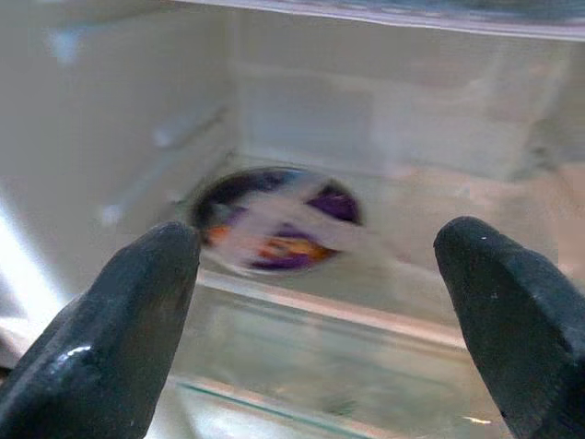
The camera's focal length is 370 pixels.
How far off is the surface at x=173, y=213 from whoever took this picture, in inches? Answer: 14.3in
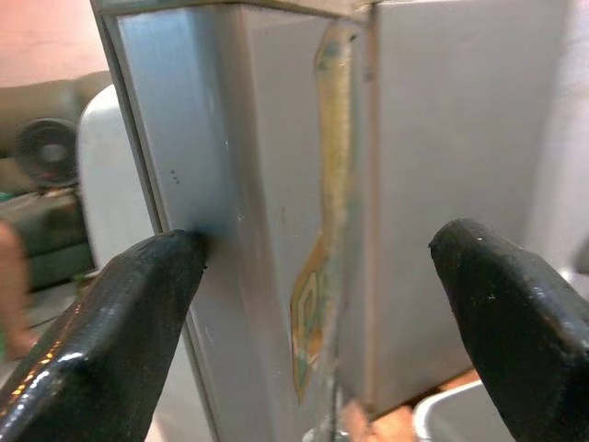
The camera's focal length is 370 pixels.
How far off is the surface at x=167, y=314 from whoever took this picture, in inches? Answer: 3.1in
